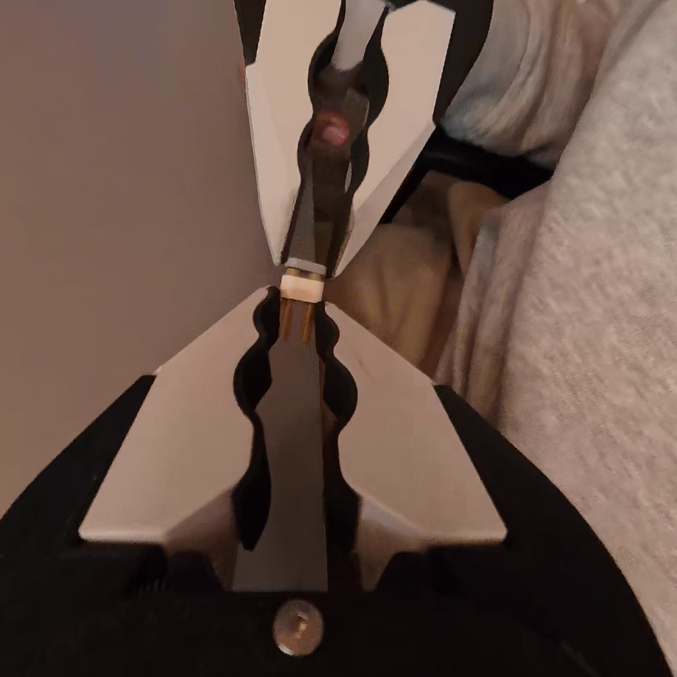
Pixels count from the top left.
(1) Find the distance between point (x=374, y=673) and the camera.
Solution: about 1.9in
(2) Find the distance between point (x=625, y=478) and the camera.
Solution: about 5.3in
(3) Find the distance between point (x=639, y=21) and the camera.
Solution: about 7.8in
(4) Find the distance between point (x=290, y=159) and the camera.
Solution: about 5.5in
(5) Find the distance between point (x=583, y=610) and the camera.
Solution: about 2.3in
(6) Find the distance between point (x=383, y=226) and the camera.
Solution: about 11.5in
